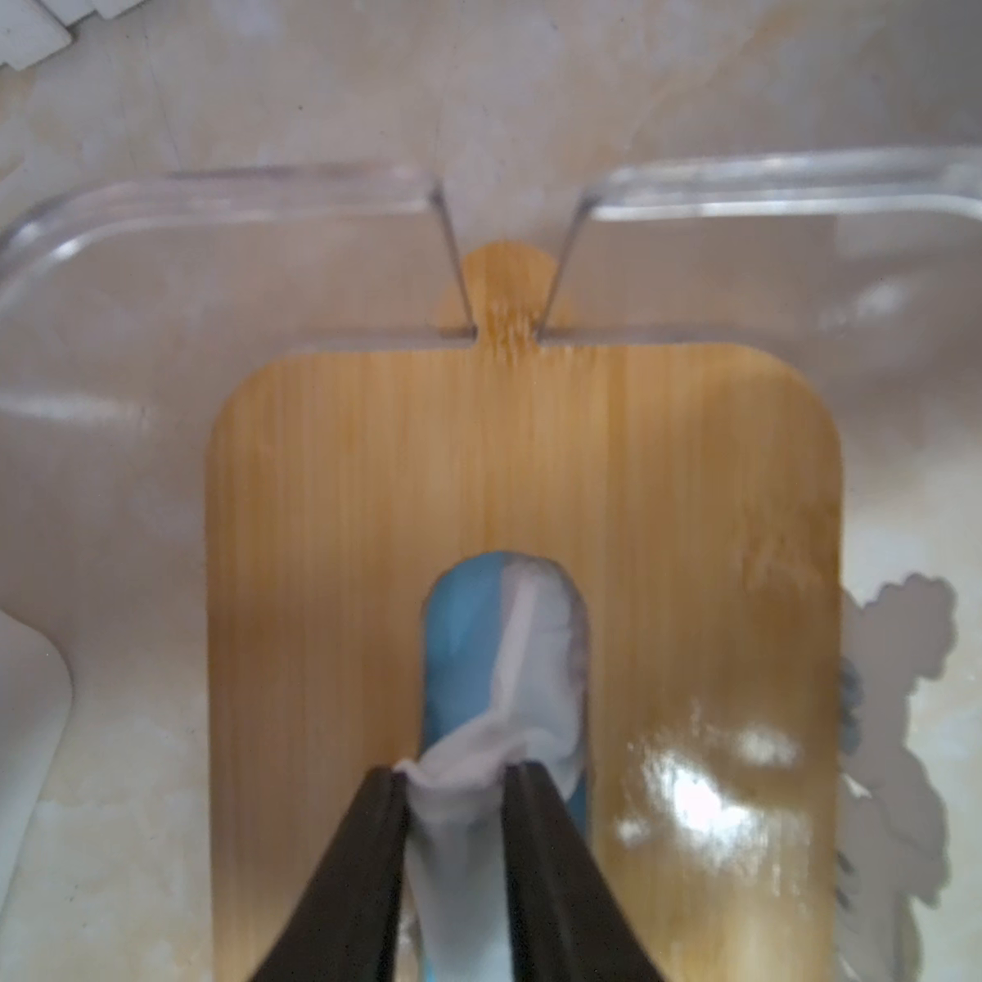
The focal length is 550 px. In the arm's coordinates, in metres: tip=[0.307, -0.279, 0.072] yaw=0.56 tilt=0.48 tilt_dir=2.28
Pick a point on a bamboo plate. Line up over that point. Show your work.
Bamboo plate: pixel (335, 510)
Spot straight below the gripper: (449, 797)
Error right in the picture: about -0.020 m
Error up in the picture: about 0.047 m
Picture right, in the arm's axes = (cos(yaw), sin(yaw)) = (cos(0.56), sin(0.56)) = (0.847, 0.531)
Picture up, in the arm's axes = (-sin(yaw), cos(yaw)) = (-0.531, 0.847)
Move = error right * picture right + error up * picture up = -0.020 * (0.847, 0.531) + 0.047 * (-0.531, 0.847) = (-0.042, 0.029) m
New position = tip + move = (0.307, -0.279) + (-0.042, 0.029) = (0.265, -0.250) m
Length of the move = sqrt((-0.042)^2 + 0.029^2) = 0.051 m
Lined up before moving (within 0.02 m)? 0.051 >= 0.02, so no
